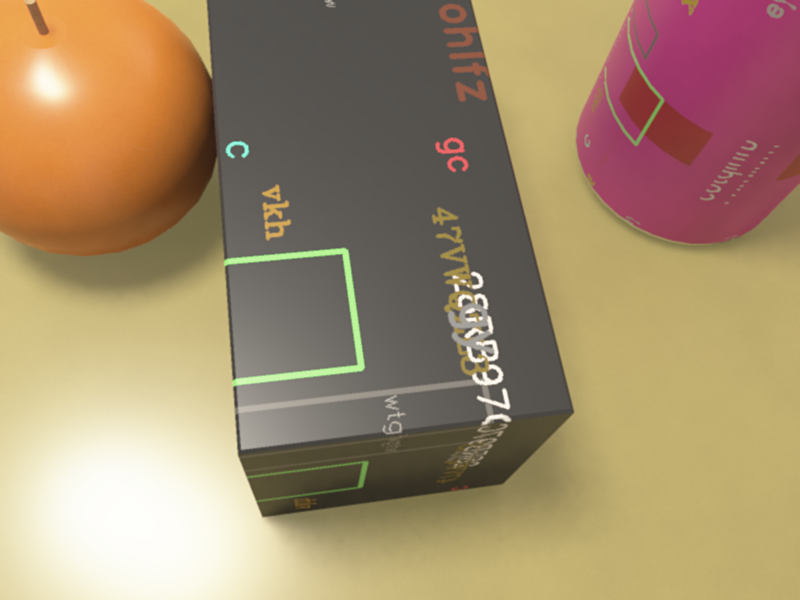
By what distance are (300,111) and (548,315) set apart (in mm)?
76

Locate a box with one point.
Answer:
[374, 255]

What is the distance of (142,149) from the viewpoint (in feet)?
0.657

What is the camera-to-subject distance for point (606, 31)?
0.307 metres

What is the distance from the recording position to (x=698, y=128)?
0.218m

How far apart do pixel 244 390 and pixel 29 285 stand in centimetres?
11.9

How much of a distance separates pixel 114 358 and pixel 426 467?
0.104 meters

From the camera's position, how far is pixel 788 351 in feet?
0.838

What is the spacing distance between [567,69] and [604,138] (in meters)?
0.057

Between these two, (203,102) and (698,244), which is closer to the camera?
(203,102)

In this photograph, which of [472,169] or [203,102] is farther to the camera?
[203,102]

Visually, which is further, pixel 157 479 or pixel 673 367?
pixel 673 367

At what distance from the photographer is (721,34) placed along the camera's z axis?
19.3 cm

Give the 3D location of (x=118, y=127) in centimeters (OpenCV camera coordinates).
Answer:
(-7.0, -4.3, 19.5)

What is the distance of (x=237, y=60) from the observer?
7.61 inches

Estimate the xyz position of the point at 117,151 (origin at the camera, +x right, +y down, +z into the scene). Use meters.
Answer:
(-0.070, -0.037, 0.196)

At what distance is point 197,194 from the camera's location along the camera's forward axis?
22.7 cm

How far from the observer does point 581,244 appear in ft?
0.871
